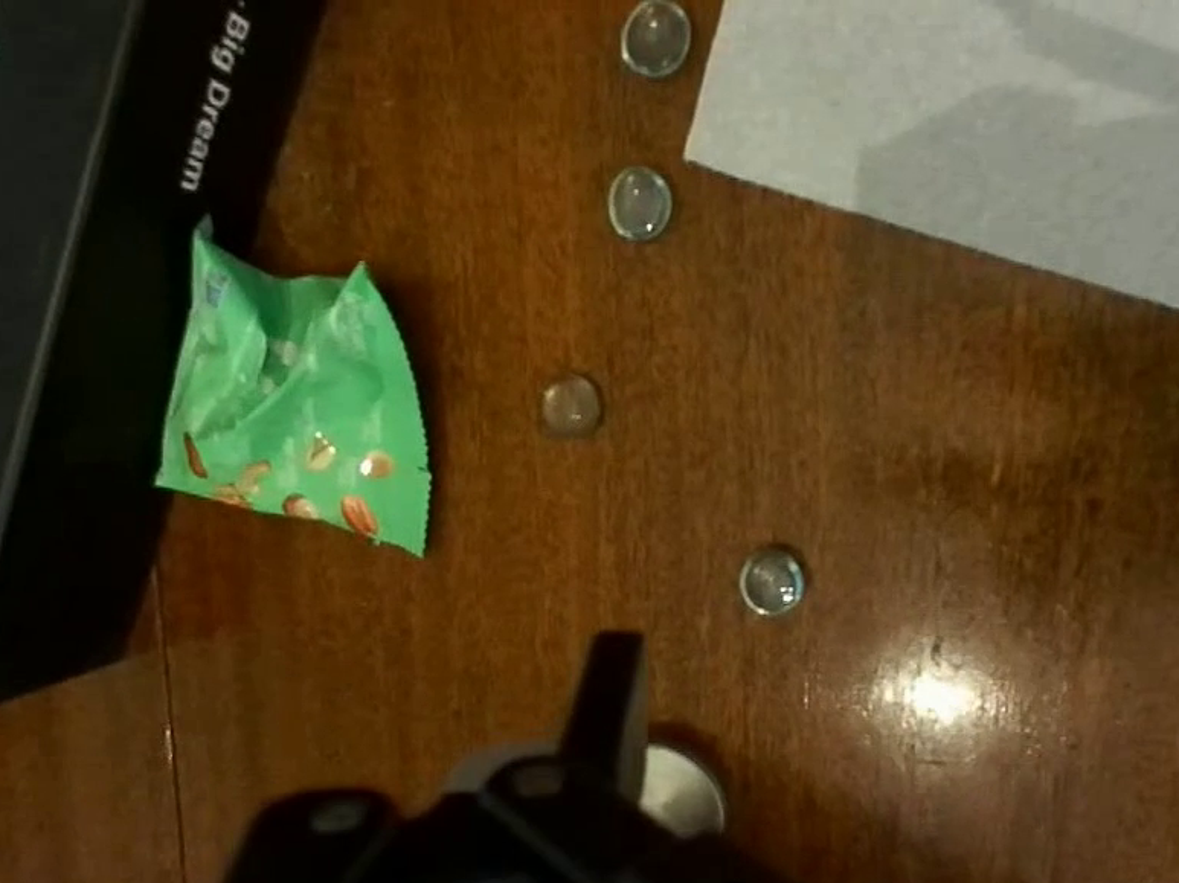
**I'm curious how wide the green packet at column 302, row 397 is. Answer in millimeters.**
77 mm.

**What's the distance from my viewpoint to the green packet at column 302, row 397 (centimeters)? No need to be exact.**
33 cm.

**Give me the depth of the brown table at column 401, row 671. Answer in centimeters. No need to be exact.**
36 cm.

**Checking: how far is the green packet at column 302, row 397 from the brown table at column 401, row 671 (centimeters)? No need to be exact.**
9 cm.

